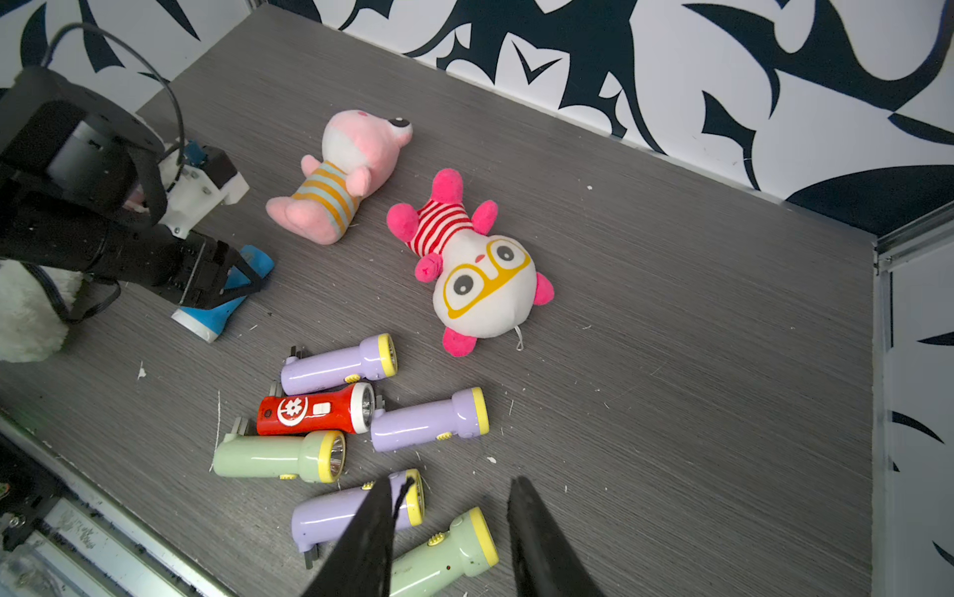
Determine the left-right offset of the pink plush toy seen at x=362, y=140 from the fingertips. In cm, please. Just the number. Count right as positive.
-12.2

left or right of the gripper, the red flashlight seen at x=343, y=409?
left

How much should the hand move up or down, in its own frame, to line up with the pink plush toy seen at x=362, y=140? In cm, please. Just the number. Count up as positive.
7.0

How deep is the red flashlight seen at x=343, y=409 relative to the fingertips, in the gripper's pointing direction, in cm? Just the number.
19.2

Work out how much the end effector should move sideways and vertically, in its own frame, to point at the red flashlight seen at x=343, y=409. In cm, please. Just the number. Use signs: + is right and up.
-11.9, -15.2

